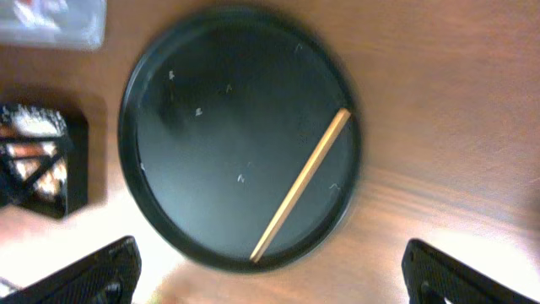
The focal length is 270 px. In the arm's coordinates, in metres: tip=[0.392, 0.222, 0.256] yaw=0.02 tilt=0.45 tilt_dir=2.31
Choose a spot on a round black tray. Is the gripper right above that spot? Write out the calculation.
Round black tray: at (239, 92)
Spot straight below the gripper: (332, 160)
Gap right in the picture ≈ -0.128 m
Gap up in the picture ≈ 0.089 m
Picture right, in the arm's axes = (cos(yaw), sin(yaw)) = (cos(0.02), sin(0.02)) = (1.000, 0.020)
Picture up, in the arm's axes = (-sin(yaw), cos(yaw)) = (-0.020, 1.000)
Move = gap right × picture right + gap up × picture up = -0.128 × (1.000, 0.020) + 0.089 × (-0.020, 1.000) = (-0.130, 0.086) m
Target = tip + move = (0.392, 0.222) + (-0.130, 0.086) = (0.262, 0.308) m
Length of the move = √((-0.130)² + 0.086²) = 0.156 m
Lined up (within 0.02 m)? 0.156 ≥ 0.02, so no
